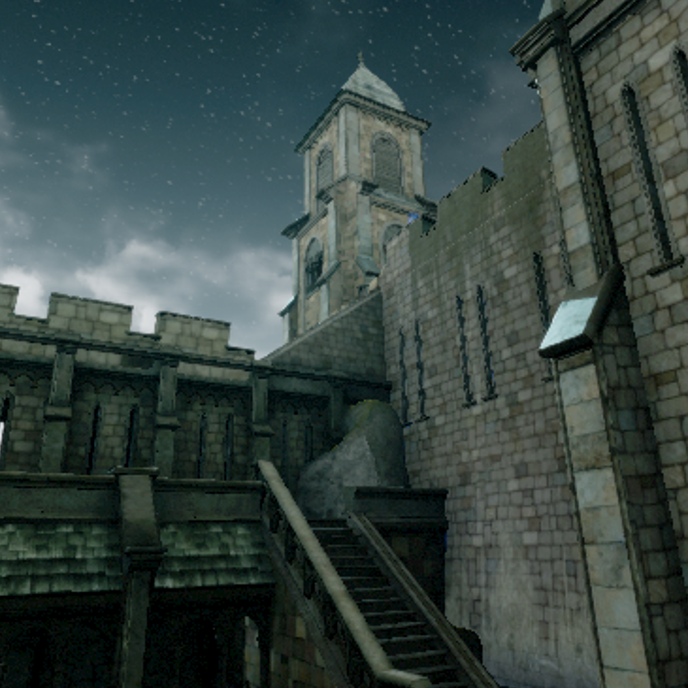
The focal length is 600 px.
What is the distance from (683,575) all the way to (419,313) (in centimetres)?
1323

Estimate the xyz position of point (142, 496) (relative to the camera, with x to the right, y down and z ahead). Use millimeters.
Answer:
(-4348, 3280, 13033)

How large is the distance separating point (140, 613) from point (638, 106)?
42.2 ft

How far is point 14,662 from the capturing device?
1372 cm

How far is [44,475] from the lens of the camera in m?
12.7

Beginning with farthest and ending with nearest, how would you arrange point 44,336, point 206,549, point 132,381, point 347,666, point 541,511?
point 132,381
point 44,336
point 541,511
point 206,549
point 347,666

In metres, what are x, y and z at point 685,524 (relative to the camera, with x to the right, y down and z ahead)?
(4.83, 2.56, 8.63)

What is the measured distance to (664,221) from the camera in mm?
9862

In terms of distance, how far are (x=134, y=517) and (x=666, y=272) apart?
1088cm

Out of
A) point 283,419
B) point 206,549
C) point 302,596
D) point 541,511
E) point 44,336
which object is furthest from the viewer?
point 283,419

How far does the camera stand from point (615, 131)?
34.8 ft

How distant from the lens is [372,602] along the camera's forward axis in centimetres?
1307

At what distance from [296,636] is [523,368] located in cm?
880

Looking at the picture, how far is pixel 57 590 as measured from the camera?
37.0 feet

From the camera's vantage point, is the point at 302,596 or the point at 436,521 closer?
the point at 302,596

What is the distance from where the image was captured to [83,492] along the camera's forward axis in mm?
13127

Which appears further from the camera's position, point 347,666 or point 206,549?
point 206,549

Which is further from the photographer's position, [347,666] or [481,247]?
[481,247]

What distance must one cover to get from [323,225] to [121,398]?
629 inches

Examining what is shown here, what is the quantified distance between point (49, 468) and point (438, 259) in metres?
13.2

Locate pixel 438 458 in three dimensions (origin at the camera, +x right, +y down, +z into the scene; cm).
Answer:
(289, 353, 1864)

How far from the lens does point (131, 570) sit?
1158cm

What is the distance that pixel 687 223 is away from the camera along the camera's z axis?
30.3ft
